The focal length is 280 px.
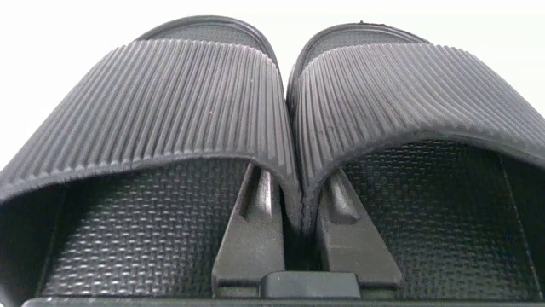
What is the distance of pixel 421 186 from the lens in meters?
0.11

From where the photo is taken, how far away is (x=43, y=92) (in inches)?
9.67

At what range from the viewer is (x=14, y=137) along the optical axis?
8.45 inches

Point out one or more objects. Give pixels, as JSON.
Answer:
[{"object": "black slippers", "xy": [162, 94]}]
